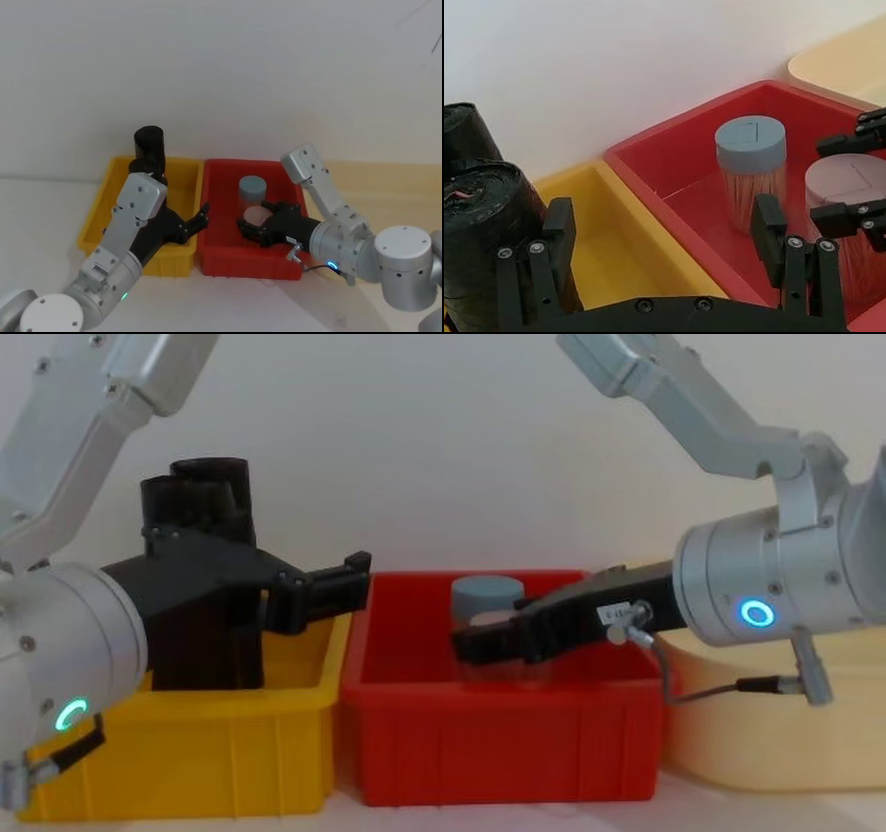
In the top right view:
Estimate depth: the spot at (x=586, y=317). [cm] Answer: Its depth is about 10.6 cm.
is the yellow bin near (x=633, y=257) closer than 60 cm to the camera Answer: Yes
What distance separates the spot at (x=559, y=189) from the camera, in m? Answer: 0.337 m.
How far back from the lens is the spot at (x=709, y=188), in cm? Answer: Estimated at 40.4 cm.
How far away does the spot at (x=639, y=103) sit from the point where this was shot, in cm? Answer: I'd estimate 35.8 cm.
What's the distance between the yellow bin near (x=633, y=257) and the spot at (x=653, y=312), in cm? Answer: Just about 24.0 cm.
